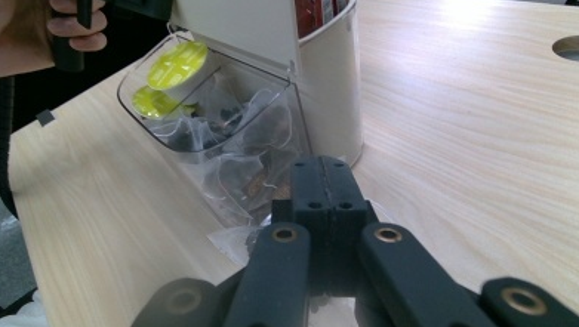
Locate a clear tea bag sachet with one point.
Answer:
(236, 240)

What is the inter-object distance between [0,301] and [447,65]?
1631mm

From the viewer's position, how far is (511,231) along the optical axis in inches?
8.53

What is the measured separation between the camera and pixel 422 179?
260 mm

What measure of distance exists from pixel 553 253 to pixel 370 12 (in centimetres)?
39.5

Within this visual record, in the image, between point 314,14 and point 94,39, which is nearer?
point 314,14

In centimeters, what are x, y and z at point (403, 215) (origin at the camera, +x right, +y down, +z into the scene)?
(8.7, 3.9, 24.4)

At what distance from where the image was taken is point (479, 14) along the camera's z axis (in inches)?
15.88

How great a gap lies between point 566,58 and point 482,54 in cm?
7.4

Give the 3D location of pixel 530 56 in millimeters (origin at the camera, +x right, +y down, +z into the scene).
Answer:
(247, -109, 328)

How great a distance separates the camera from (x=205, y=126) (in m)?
0.228

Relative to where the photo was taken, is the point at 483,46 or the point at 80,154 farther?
the point at 80,154

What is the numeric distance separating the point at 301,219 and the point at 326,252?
0.035 ft

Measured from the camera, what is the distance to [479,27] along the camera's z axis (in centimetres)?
38.4

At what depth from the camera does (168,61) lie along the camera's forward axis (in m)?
0.253

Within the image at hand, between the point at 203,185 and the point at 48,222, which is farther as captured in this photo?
the point at 48,222

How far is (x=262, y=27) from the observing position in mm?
180

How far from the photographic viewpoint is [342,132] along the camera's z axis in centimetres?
24.8
